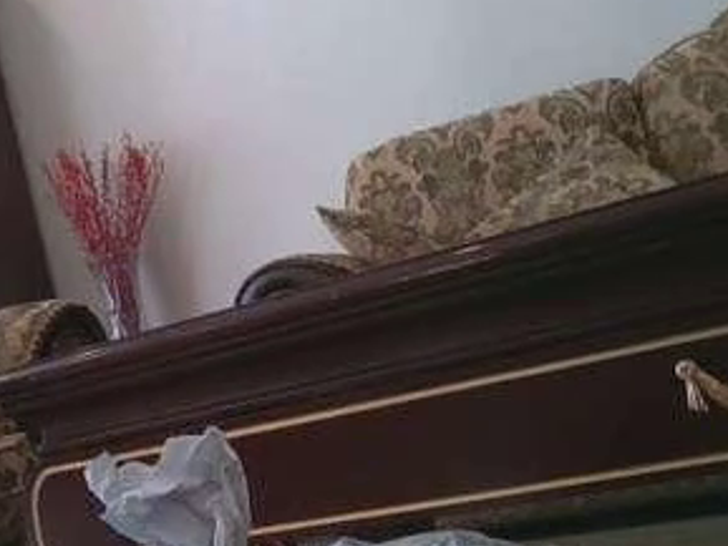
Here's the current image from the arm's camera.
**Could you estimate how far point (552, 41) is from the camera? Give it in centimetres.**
roughly 287.0 cm

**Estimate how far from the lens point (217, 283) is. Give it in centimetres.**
roughly 312.6 cm

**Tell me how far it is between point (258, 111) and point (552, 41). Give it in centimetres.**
roughly 86.4 cm

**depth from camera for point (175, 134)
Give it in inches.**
roughly 124.8 in

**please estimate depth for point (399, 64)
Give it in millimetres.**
roughly 2979 mm

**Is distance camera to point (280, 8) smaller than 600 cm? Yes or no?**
yes

